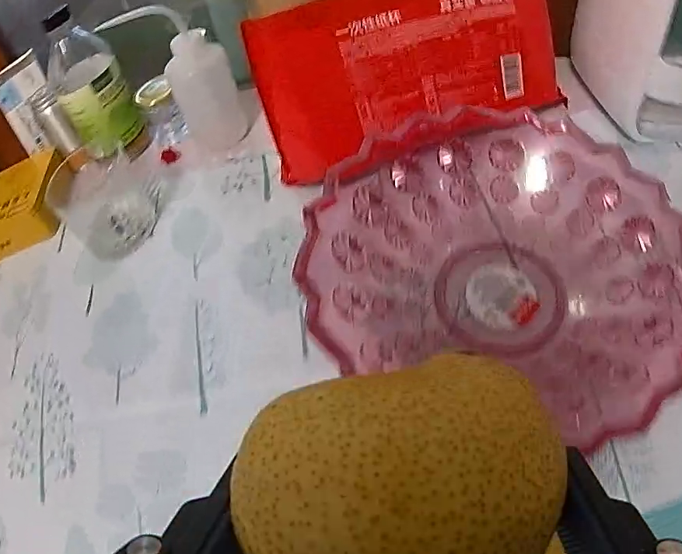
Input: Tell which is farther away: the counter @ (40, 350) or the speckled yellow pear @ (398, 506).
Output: counter
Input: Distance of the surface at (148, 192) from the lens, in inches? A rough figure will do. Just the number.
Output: 18
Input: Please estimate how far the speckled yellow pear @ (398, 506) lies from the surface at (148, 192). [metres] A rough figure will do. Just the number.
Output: 0.47
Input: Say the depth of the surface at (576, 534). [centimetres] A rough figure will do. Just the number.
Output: 8
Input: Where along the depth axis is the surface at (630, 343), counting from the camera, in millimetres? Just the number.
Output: 280
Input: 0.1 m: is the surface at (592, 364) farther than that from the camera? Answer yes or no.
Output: yes
